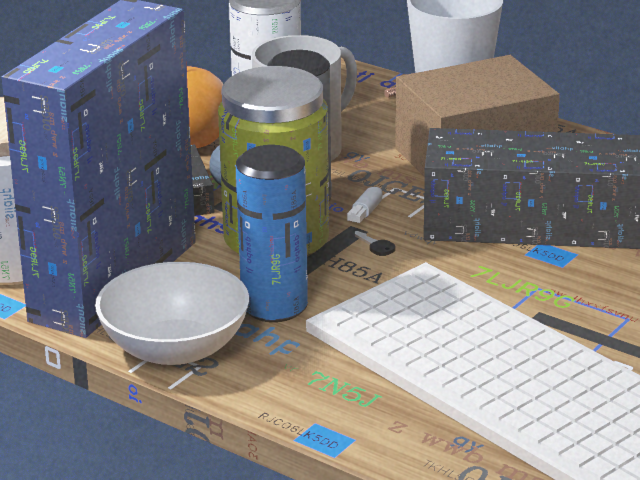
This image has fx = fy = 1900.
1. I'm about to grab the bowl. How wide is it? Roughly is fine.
0.1 meters
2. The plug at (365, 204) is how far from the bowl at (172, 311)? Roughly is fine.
0.2 meters
